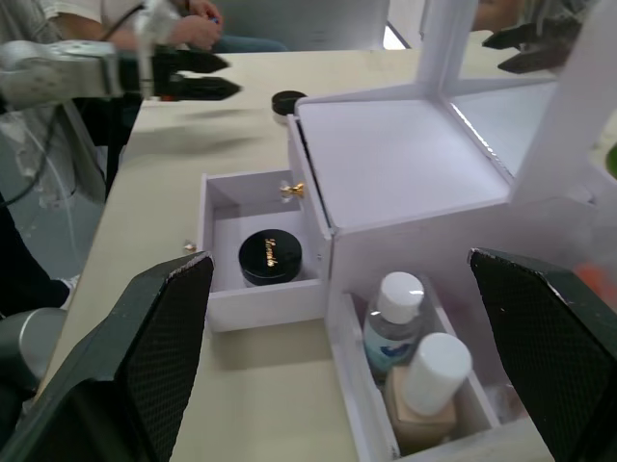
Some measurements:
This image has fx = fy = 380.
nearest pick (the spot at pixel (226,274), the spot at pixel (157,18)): the spot at pixel (226,274)
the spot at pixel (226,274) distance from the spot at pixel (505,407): 23.6 centimeters
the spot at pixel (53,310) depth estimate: 44.8 centimeters
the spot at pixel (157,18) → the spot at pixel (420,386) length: 45.5 centimeters
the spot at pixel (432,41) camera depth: 31.0 centimeters
